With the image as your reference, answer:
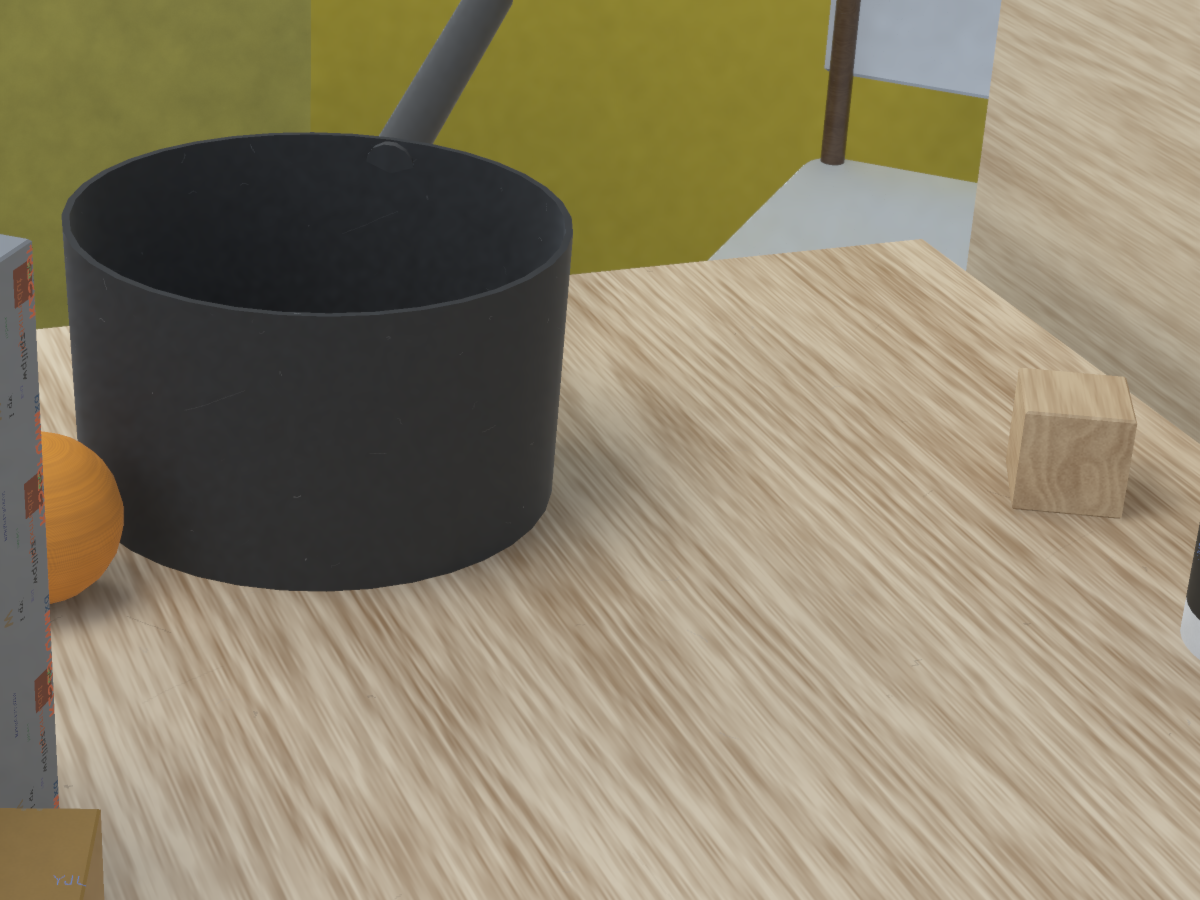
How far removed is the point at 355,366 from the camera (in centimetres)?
89.9

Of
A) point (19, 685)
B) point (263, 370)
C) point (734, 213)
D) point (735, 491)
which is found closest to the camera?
point (19, 685)

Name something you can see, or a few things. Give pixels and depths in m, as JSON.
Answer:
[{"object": "block", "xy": [1070, 443], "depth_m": 1.019}]

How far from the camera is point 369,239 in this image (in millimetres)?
1082

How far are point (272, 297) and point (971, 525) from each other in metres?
0.320

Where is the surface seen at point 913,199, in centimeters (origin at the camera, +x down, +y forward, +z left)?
(-27.7, 273.9, -34.7)

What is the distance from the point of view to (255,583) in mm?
940

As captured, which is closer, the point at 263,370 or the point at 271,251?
the point at 263,370

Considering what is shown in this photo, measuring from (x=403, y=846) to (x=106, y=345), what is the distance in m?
0.245

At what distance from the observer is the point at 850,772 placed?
0.850 metres

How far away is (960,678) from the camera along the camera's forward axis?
0.910 meters

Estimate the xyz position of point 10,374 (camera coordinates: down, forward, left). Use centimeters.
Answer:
(-2.2, 71.1, 16.9)

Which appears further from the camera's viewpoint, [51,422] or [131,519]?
[51,422]

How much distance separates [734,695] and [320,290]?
0.309 meters

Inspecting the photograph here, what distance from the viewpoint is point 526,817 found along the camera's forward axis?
2.674 ft

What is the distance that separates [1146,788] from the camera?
33.52 inches

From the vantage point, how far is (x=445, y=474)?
93.7 centimetres

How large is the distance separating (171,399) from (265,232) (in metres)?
0.178
